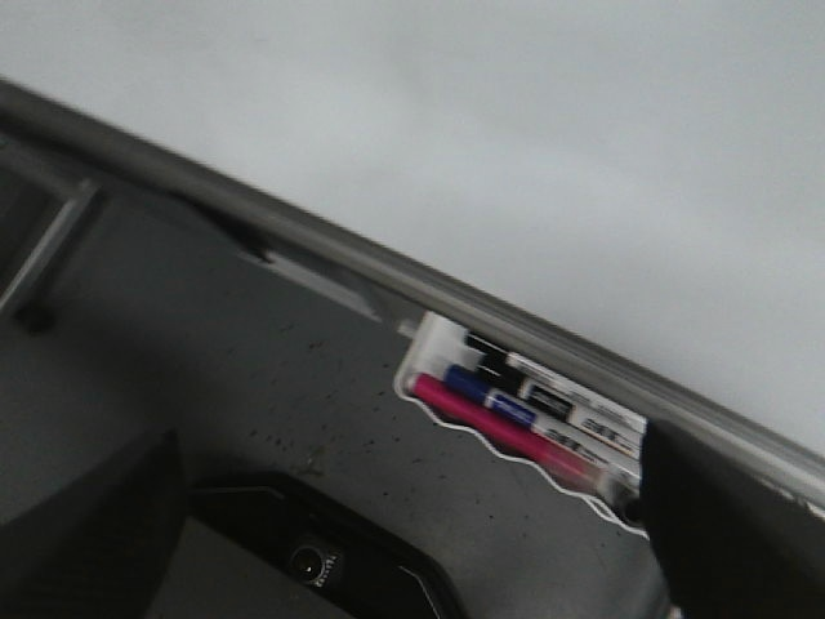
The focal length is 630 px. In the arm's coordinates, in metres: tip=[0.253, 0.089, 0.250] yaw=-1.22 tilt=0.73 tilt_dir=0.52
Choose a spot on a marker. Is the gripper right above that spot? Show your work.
Marker: at (551, 457)
Where the gripper would land: (511, 522)
Gap right in the image ≈ 0.039 m
Gap up in the image ≈ 0.030 m
Image right, in the arm's axes = (cos(yaw), sin(yaw)) = (cos(-1.22), sin(-1.22)) = (0.344, -0.939)
Image up, in the arm's axes = (-sin(yaw), cos(yaw)) = (0.939, 0.344)
Move = gap right × image right + gap up × image up = 0.039 × (0.344, -0.939) + 0.030 × (0.939, 0.344) = (0.042, -0.026) m
Target = tip + move = (0.253, 0.089) + (0.042, -0.026) = (0.295, 0.063) m
Distance to move = √(0.042² + (-0.026)²) = 0.049 m
Lined up (within 0.02 m)? 0.049 ≥ 0.02, so no
